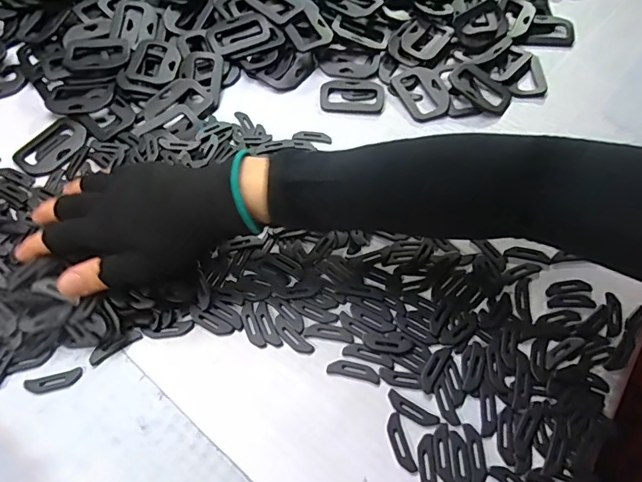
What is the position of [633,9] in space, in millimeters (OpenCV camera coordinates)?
(374, -277, 562)

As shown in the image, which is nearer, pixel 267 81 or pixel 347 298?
pixel 347 298

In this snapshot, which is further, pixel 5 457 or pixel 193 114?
pixel 193 114

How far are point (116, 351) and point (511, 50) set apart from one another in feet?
1.544

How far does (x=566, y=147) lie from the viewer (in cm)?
29.7

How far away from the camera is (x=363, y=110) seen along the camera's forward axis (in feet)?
1.461

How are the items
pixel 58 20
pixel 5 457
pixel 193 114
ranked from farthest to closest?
pixel 58 20
pixel 193 114
pixel 5 457

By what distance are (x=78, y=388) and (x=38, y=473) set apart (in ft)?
0.169

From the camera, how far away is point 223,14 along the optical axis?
1.599 ft

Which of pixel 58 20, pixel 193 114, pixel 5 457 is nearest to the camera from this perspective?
pixel 5 457

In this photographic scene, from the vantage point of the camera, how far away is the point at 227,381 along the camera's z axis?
1.031 ft

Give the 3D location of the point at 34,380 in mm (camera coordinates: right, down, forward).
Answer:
(-189, 92, 310)

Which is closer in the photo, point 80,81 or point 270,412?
point 270,412

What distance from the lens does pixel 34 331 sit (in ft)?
1.011

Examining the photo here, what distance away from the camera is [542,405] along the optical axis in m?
0.307

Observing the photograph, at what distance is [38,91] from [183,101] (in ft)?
0.466

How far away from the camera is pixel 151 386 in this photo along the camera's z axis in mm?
310

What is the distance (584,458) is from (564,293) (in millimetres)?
114

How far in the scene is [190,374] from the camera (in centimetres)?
31.6

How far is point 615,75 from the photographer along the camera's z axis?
1.607ft

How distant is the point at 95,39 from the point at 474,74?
0.375m

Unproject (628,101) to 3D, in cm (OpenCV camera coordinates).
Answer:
(31.1, -14.1, 47.5)

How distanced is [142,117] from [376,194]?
9.90 inches
